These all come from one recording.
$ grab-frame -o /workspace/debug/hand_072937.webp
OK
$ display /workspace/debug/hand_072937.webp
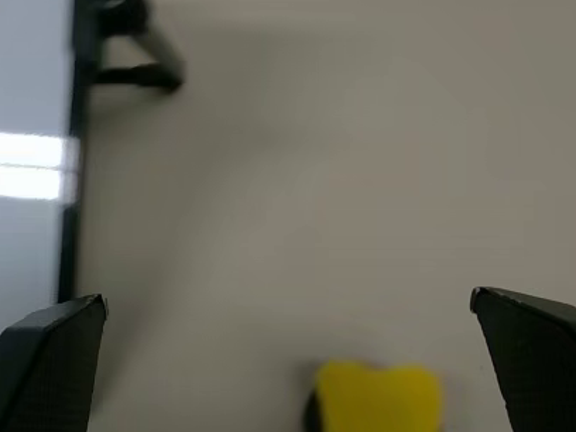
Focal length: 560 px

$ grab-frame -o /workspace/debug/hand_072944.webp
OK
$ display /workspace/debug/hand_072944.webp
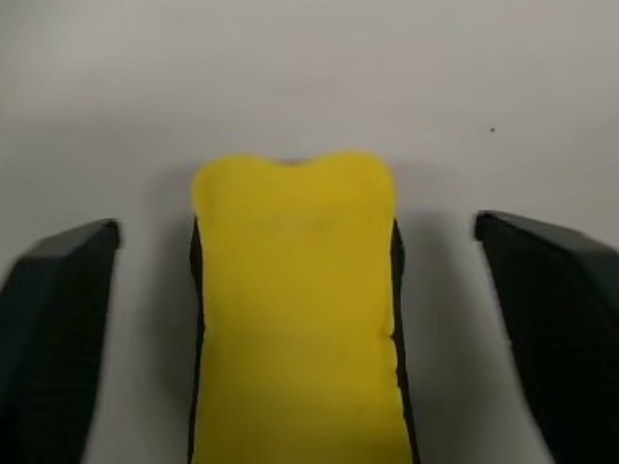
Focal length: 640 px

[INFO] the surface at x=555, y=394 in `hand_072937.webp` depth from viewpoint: 8.0 cm.
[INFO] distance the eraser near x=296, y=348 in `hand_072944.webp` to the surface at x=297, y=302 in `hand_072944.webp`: 0.7 cm.
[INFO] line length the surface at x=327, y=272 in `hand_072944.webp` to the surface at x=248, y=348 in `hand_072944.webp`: 1.7 cm.
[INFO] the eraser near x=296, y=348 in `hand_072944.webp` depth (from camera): 9.9 cm.
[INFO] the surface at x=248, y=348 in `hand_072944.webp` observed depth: 9.8 cm.
